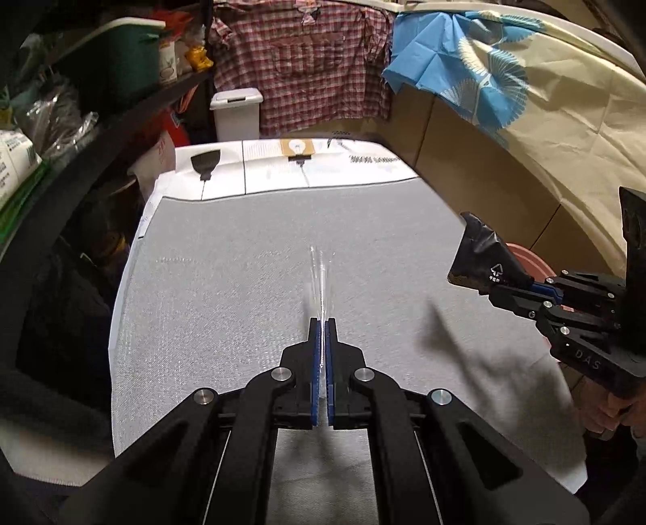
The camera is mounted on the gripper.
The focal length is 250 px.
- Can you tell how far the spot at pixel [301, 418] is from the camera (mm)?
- 64 millimeters
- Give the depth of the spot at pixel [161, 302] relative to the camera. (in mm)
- 204 millimeters
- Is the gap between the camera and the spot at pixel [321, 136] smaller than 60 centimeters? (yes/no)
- No
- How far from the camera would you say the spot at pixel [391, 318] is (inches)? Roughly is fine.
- 9 inches
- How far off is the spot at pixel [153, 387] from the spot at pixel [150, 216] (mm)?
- 248 millimeters
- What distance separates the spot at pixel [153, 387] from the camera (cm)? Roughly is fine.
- 15 centimeters
